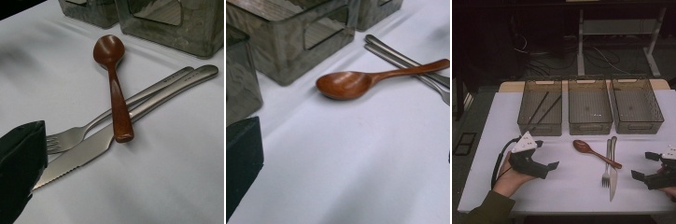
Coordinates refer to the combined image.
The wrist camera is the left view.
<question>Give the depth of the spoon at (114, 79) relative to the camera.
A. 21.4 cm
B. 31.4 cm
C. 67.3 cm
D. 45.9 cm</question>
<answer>A</answer>
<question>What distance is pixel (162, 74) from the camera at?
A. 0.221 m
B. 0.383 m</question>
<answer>A</answer>
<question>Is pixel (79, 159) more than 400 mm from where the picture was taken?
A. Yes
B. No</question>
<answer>B</answer>
